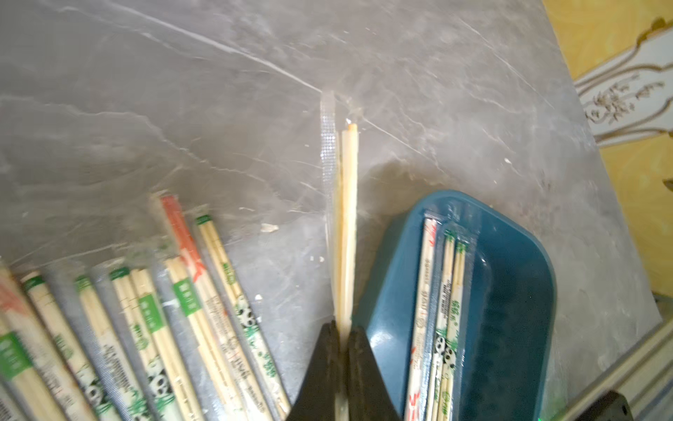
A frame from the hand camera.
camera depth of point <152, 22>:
21.5 centimeters
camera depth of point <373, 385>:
6.4 centimeters
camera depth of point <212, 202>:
20.8 centimeters
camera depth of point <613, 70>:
36.6 centimeters
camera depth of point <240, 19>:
23.7 centimeters
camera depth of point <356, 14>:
27.4 centimeters
